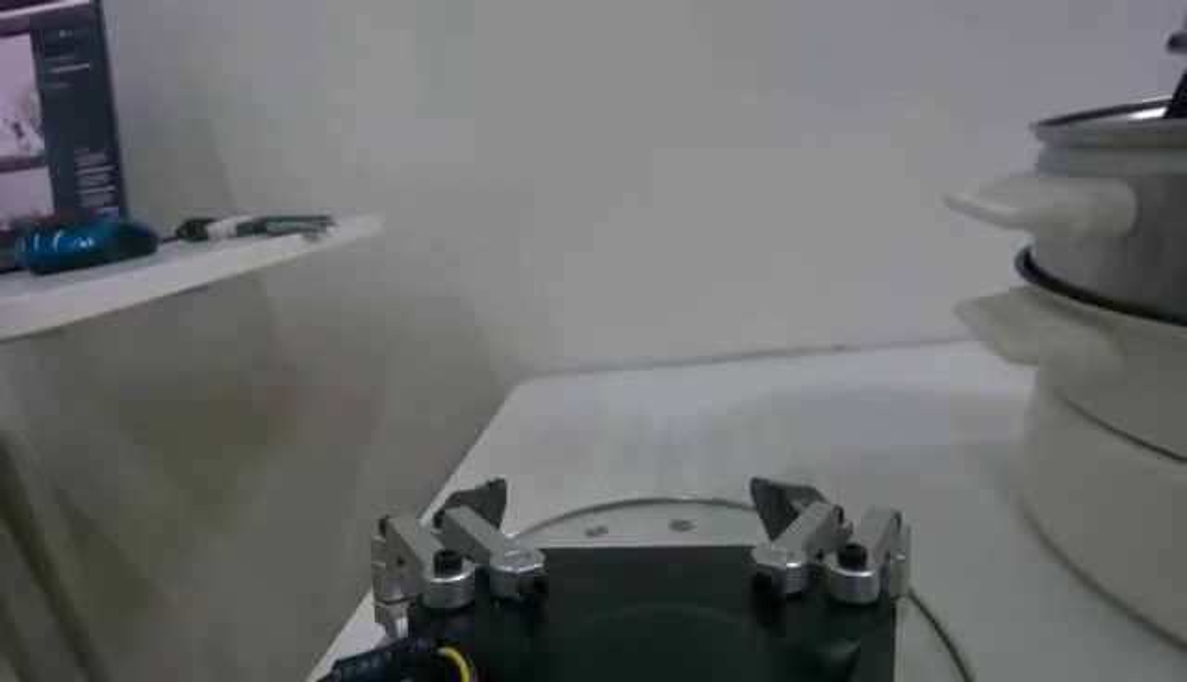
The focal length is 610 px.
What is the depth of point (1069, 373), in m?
0.263
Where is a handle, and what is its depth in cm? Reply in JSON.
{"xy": [1069, 210], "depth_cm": 24.0}
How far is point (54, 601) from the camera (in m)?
0.991
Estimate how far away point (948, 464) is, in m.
0.418
